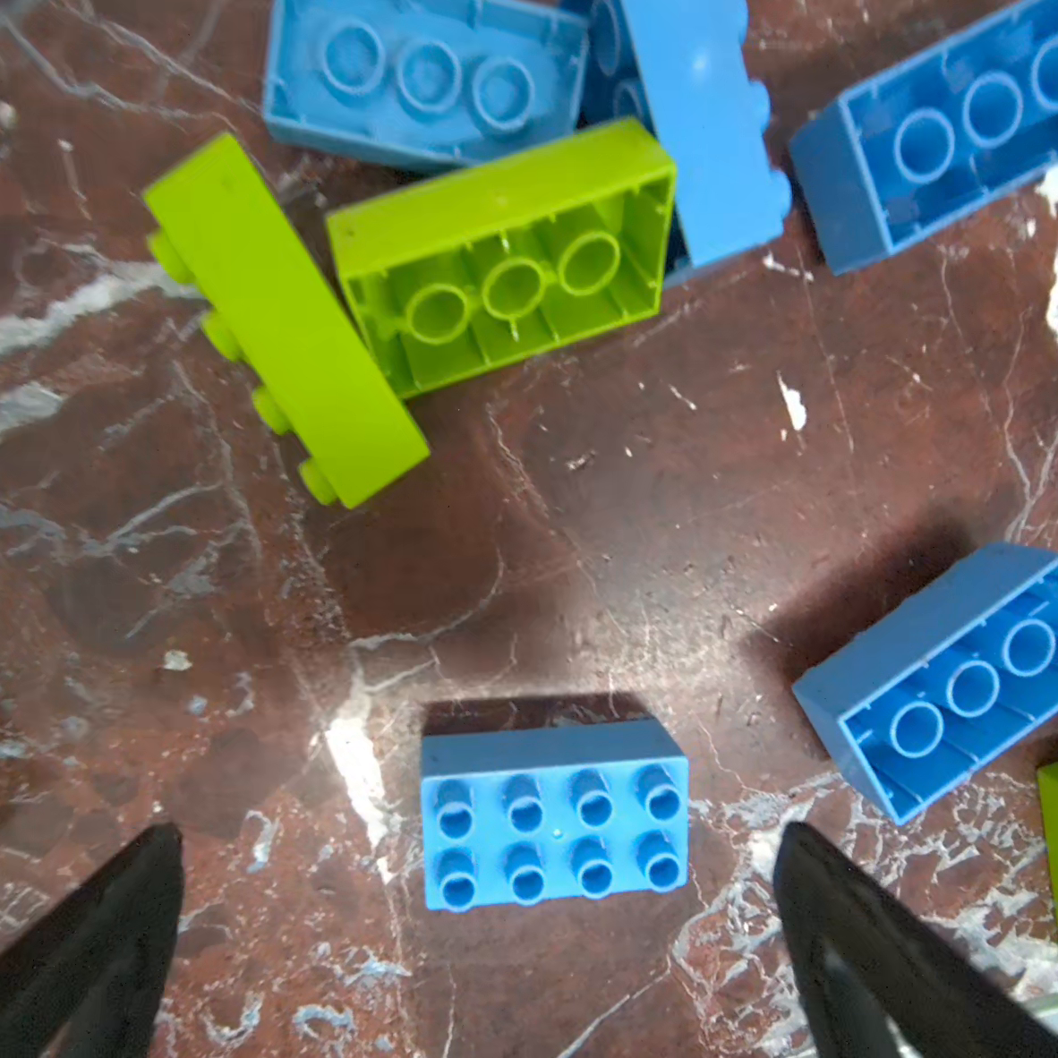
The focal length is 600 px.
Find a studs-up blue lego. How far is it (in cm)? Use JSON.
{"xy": [554, 817], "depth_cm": 14.2}
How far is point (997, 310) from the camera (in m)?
0.154
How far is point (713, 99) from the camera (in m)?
0.112
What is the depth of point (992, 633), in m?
0.145
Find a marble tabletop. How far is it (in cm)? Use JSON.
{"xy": [550, 541], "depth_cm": 15.3}
